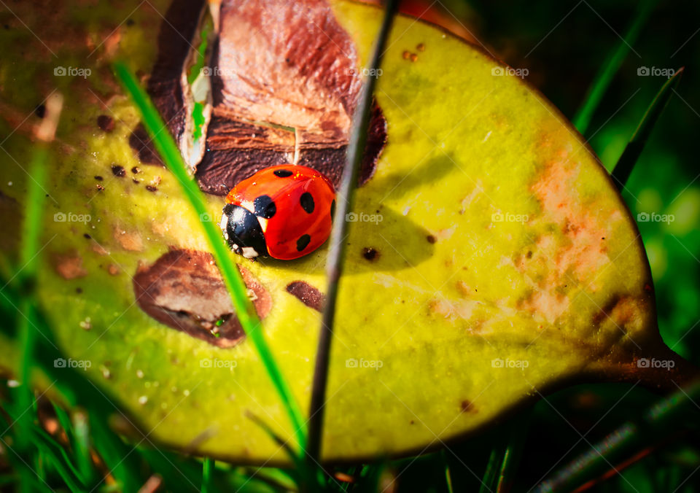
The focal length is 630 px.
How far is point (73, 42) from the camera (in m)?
0.042
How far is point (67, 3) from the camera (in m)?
0.042
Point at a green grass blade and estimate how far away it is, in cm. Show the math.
Pixel: (216, 243)
Edges: (119, 63), (303, 448)
Size in pixels = sqrt((303 - 119)^2 + (448 - 63)^2) = 427 px
Real size: about 2.4 cm
Depth = focal length * real size / size in pixels = 630 * 2.4 / 427 = 3.5 cm
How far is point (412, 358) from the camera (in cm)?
3.6
